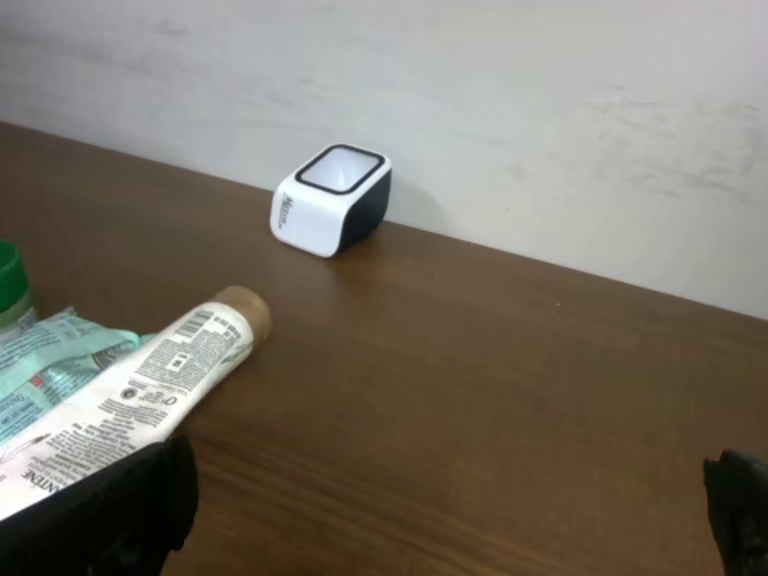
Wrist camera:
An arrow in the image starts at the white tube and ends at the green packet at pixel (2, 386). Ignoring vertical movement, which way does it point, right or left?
left
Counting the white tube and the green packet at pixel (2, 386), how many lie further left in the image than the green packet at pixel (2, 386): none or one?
none
